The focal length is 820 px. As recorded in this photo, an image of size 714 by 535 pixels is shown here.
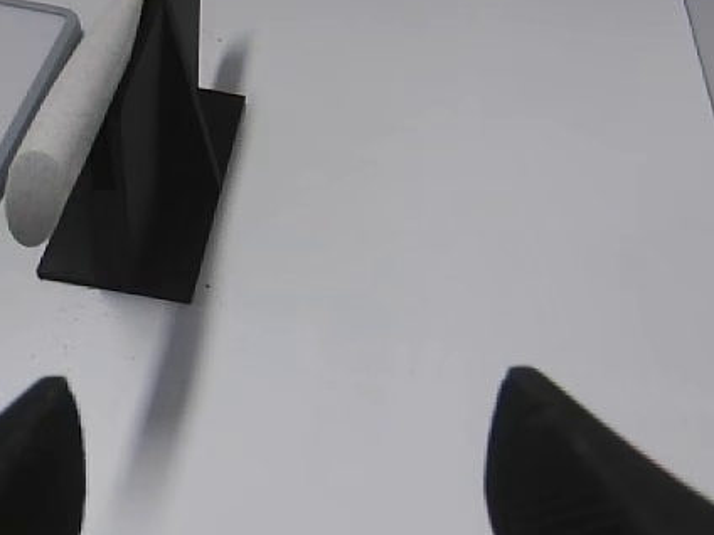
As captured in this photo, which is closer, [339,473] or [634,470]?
[634,470]

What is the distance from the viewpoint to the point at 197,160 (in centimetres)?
43.9

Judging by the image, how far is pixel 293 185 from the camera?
18.47 inches

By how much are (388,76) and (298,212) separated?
0.442 feet

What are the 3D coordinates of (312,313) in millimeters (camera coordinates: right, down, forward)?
(-23, 24, 419)

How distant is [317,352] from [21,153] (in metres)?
0.19

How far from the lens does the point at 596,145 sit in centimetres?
53.1

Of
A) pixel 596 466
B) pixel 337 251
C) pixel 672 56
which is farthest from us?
pixel 672 56

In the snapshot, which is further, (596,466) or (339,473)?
(339,473)

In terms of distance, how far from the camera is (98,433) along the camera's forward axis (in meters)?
0.36

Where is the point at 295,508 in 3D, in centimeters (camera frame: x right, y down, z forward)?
(-2.7, 10.4, 35.7)

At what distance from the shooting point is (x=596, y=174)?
0.52m

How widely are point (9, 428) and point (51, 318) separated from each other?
31.3cm

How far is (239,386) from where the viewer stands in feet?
1.27

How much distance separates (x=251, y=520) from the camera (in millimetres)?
350

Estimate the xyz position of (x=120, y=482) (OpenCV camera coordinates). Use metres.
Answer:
(-0.102, 0.092, 0.350)

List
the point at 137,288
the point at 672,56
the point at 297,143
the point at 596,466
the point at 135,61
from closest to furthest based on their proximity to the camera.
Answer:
1. the point at 596,466
2. the point at 135,61
3. the point at 137,288
4. the point at 297,143
5. the point at 672,56

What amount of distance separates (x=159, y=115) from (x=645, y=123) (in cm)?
32.4

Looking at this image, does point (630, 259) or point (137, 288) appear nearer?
point (137, 288)

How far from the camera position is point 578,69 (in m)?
0.57

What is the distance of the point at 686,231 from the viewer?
498 mm

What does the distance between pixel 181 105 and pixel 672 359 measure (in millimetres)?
283
